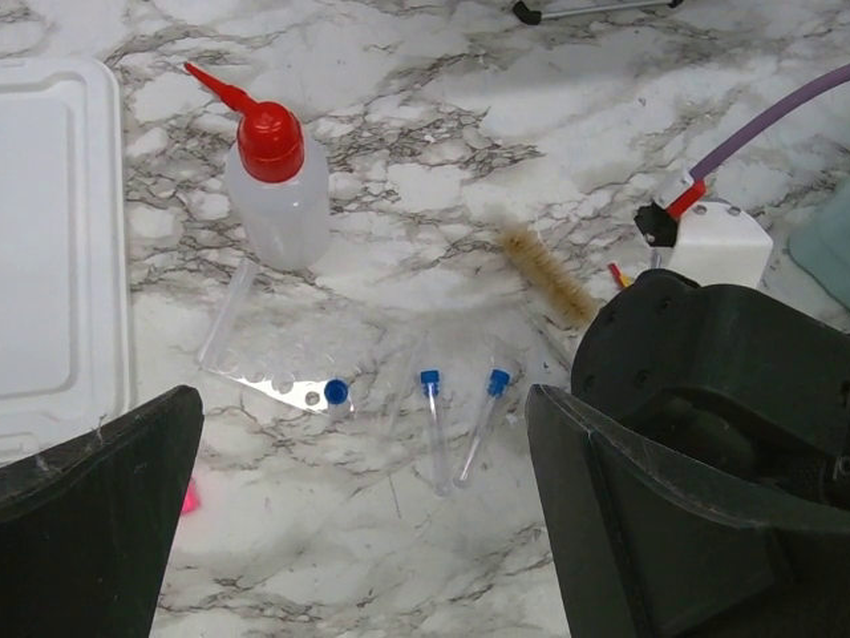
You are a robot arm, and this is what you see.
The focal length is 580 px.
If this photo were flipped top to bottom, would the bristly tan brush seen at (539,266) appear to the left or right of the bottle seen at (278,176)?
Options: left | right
right
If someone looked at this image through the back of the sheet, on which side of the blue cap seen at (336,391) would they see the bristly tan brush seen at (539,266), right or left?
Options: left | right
left
